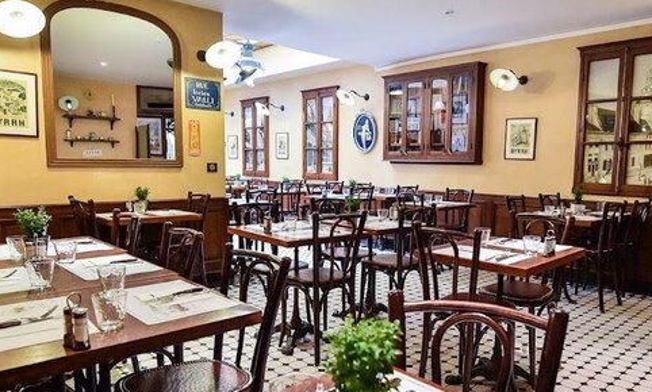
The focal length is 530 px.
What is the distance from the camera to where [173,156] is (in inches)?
222

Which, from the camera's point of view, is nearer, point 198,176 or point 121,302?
point 121,302

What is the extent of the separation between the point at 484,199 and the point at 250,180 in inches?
196

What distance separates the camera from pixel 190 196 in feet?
17.5

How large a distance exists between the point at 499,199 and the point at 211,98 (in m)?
3.60

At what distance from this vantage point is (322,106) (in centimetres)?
908

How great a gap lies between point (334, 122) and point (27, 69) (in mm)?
4885

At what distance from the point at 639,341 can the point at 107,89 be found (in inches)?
280

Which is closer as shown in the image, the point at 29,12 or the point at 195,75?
the point at 29,12

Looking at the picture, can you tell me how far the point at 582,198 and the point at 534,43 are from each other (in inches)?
77.9

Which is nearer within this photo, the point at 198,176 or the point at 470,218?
the point at 198,176

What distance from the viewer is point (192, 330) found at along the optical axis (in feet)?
5.05

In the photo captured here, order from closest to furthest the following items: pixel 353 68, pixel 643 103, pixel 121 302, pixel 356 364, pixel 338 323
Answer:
pixel 356 364 < pixel 121 302 < pixel 338 323 < pixel 643 103 < pixel 353 68

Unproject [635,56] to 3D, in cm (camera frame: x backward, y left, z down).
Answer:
(-536, -316, -141)

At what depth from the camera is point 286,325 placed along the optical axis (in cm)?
361

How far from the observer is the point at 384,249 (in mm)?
7708

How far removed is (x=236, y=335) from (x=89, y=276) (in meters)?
1.77

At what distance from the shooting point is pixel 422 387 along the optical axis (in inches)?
43.8

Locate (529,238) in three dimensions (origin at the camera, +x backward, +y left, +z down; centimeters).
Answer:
(-337, -134, 28)

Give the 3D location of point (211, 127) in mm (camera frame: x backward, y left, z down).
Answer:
(-5701, 1145, -670)

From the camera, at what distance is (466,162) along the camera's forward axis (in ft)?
22.7

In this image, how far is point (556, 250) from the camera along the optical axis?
298 centimetres

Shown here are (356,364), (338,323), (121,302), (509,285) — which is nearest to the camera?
(356,364)
